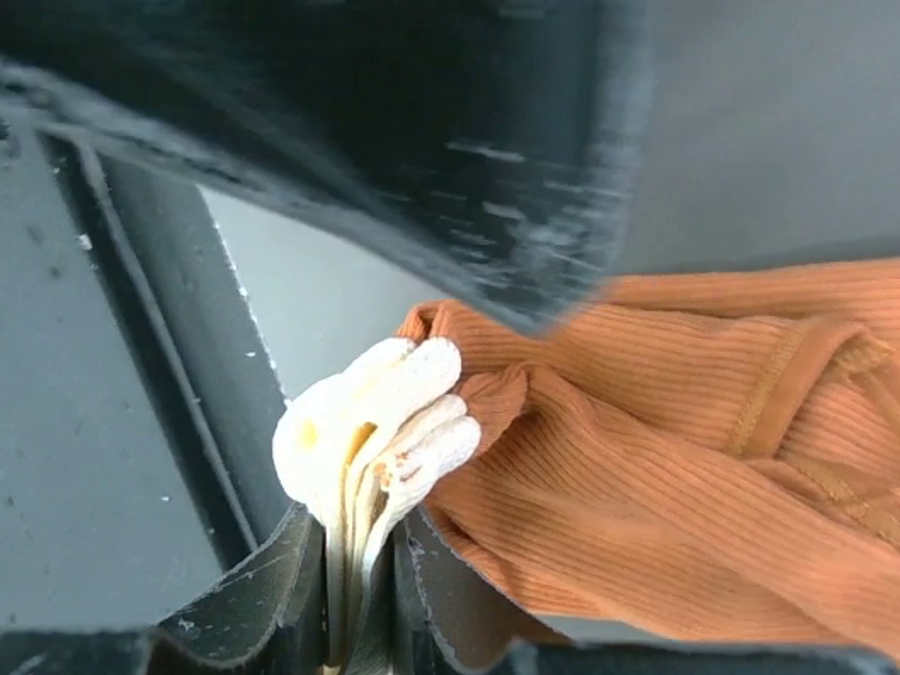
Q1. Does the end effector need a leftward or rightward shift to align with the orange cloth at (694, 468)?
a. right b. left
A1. a

